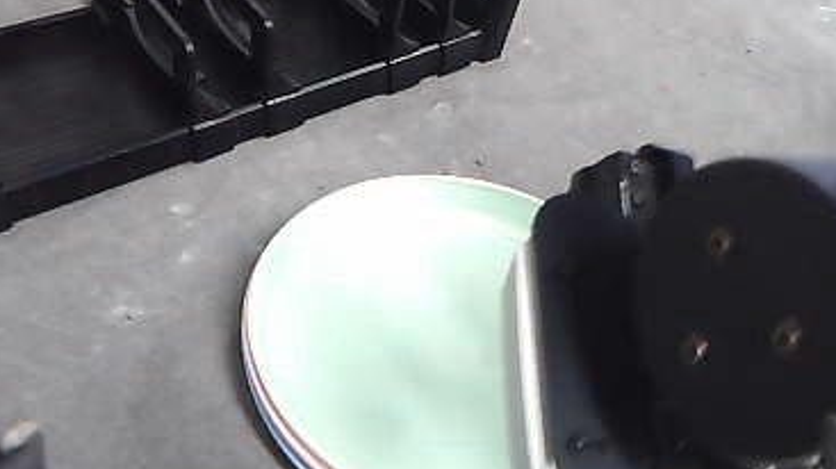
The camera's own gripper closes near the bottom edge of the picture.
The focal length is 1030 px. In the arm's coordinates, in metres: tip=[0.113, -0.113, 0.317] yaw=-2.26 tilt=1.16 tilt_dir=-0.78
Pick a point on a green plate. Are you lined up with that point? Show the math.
Green plate: at (386, 338)
Where the gripper would land if lowered straight down: below the image
Error right in the image ≈ 0.029 m
Error up in the image ≈ 0.239 m
Image right, in the arm's axes = (cos(yaw), sin(yaw)) = (cos(-2.26), sin(-2.26)) = (-0.636, -0.772)
Image up, in the arm's axes = (-sin(yaw), cos(yaw)) = (0.772, -0.636)
Move = error right * image right + error up * image up = 0.029 * (-0.636, -0.772) + 0.239 * (0.772, -0.636) = (0.166, -0.174) m
Goal = tip + move = (0.113, -0.113) + (0.166, -0.174) = (0.279, -0.287) m
Length of the move = sqrt(0.166^2 + (-0.174)^2) = 0.240 m
Lined up (within 0.02 m)? 0.240 >= 0.02, so no
